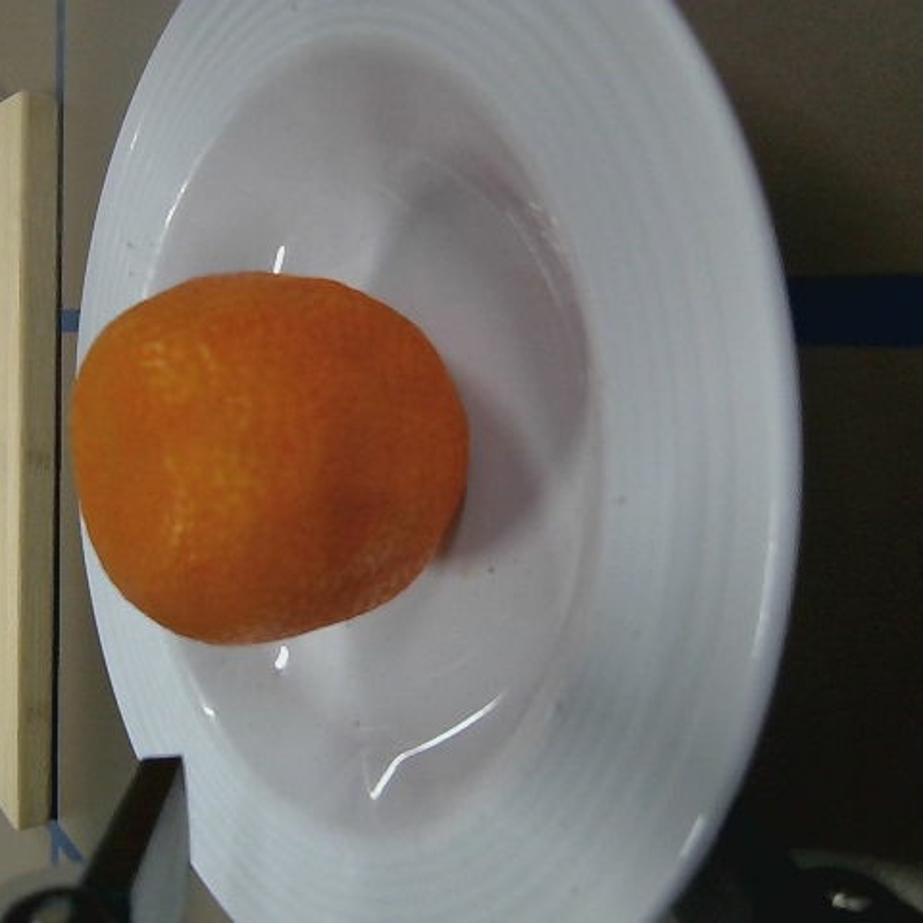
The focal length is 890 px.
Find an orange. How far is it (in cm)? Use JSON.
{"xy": [270, 427], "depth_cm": 14.2}
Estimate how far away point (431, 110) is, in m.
0.160
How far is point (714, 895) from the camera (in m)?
0.122
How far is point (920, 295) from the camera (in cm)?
11.7
